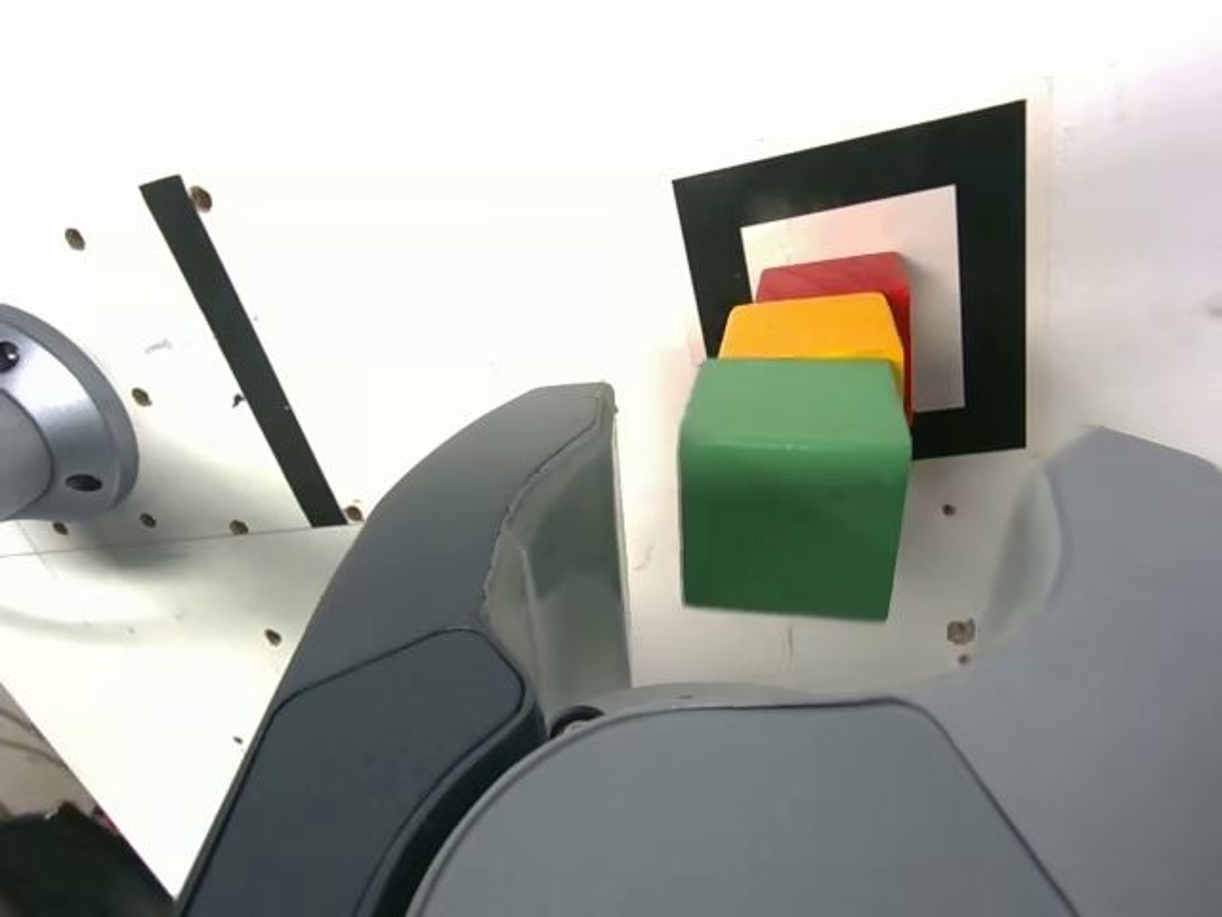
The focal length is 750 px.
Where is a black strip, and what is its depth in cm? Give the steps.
Location: (172, 209)
Endpoints: (158, 182), (329, 523)
Apparent size = sqrt((329 - 158)^2 + (523 - 182)^2) = 381 px
Actual size: about 14.8 cm
Distance from the camera = focal length * actual size / apparent size = 750 * 14.8 / 381 = 29.1 cm
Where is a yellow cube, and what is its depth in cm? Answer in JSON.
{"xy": [825, 325], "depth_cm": 17.4}
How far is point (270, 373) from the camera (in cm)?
29.7
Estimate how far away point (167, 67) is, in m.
0.24
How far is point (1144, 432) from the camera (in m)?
0.23
